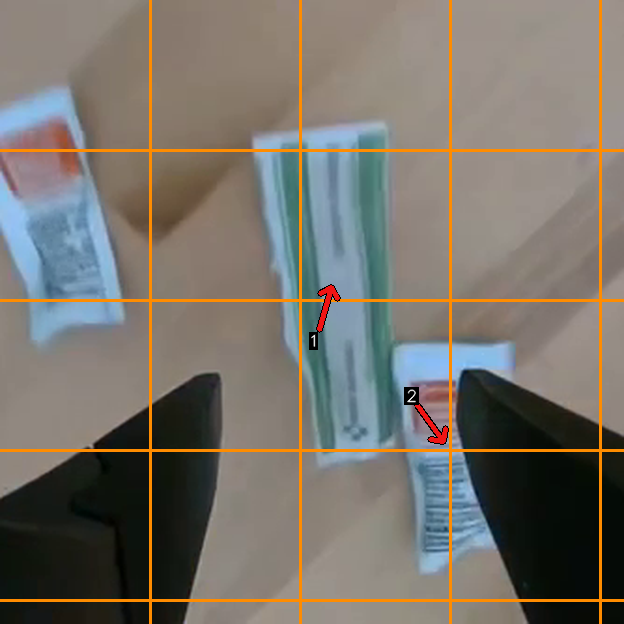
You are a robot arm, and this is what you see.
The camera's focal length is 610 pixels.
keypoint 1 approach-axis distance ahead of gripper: 2 in
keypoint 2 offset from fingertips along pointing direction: 2 in
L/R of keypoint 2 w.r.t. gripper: right
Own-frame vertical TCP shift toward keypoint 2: down
